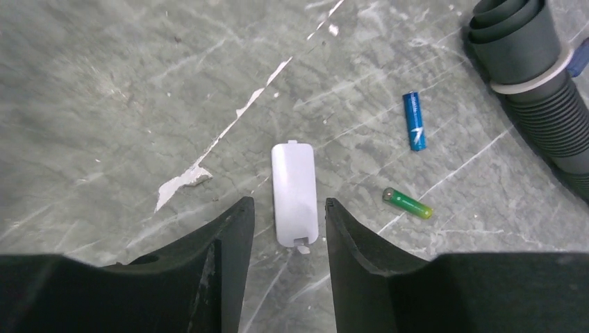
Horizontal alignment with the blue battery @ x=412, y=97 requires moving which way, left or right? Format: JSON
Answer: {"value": "right"}
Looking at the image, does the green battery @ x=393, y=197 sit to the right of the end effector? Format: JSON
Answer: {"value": true}
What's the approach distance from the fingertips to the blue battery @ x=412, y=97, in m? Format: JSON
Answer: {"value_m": 0.096}
